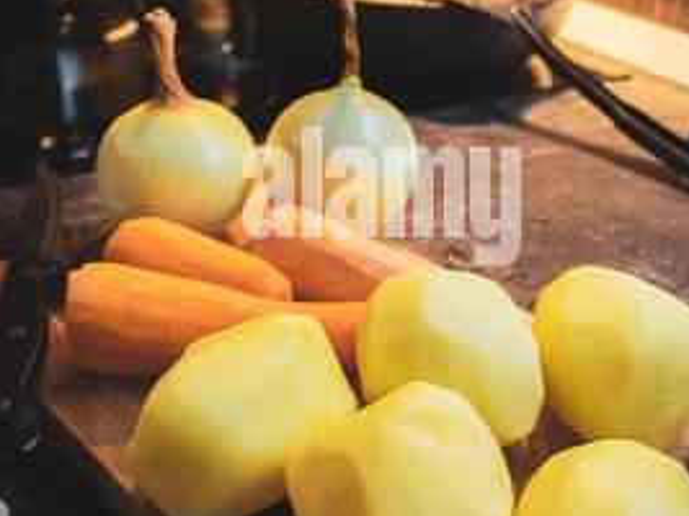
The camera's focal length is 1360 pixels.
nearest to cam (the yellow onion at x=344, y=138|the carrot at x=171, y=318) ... carrot
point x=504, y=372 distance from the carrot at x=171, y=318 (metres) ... 0.121
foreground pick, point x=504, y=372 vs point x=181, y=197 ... point x=504, y=372
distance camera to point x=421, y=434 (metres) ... 0.375
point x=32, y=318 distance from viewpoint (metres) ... 0.468
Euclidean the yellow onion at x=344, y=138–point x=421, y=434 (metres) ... 0.195
